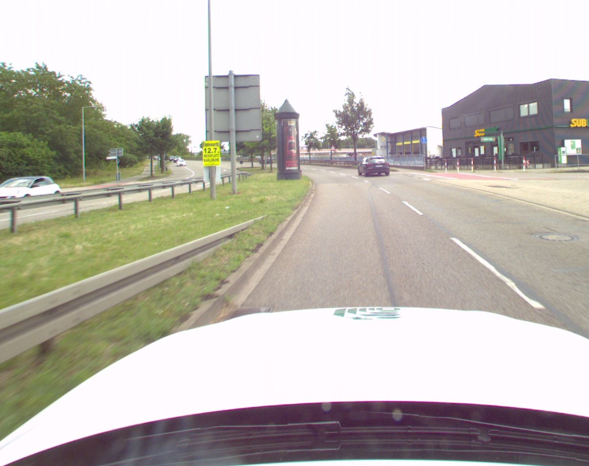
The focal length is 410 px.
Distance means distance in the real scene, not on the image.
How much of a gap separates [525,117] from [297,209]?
3107 centimetres

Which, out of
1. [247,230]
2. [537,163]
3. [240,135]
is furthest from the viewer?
[537,163]

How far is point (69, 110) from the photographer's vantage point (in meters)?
58.5

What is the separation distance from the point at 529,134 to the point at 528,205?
90.2 ft

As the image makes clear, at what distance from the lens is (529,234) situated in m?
7.02

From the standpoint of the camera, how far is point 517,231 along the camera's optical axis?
7379 millimetres

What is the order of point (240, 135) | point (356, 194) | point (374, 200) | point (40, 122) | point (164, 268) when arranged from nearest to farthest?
1. point (164, 268)
2. point (374, 200)
3. point (356, 194)
4. point (240, 135)
5. point (40, 122)

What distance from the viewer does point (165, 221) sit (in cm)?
1145

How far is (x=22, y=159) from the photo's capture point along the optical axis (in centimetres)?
4686

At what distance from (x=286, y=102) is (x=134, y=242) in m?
20.1

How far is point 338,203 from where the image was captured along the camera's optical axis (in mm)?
13917

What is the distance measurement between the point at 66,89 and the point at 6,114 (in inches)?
272

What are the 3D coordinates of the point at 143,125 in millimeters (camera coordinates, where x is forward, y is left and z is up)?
(55033, 19061, 13852)

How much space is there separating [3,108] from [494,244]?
6300 cm

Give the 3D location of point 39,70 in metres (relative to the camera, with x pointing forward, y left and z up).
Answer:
(59.95, 34.74, 22.44)

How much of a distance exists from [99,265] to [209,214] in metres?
5.95

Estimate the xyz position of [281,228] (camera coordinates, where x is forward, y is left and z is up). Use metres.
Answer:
(8.68, 0.21, 0.12)

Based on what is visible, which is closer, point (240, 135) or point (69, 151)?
point (240, 135)

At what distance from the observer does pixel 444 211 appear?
10.4 metres

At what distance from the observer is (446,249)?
6440mm

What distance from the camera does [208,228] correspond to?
9.41 m

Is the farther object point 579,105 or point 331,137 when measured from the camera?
point 331,137

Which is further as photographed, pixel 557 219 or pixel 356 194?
pixel 356 194
